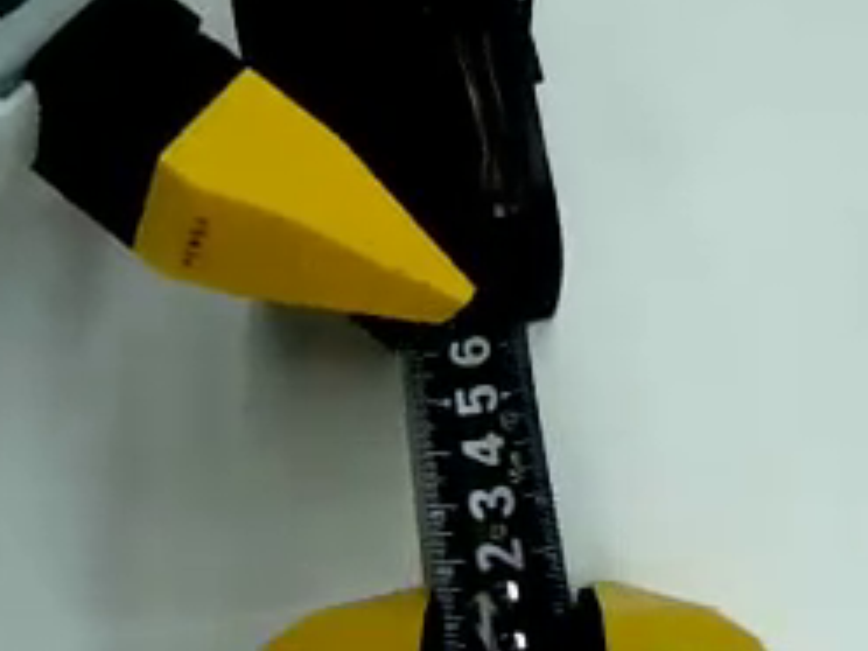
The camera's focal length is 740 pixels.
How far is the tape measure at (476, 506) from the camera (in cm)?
12.0
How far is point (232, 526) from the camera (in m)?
0.135
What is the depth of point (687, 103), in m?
0.176
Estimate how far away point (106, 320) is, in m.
0.161
